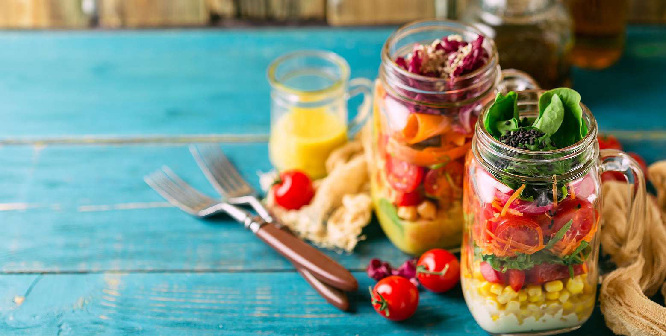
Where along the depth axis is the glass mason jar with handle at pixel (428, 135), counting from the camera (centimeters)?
54.6 cm or so.
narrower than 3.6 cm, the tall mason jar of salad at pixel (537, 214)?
No
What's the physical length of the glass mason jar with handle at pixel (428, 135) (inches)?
Estimated 5.2 in.
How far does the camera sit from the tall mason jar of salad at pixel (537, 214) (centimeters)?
That's 50.1 cm.
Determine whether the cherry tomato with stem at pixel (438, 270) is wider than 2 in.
No
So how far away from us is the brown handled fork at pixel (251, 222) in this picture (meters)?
About 0.608 m.
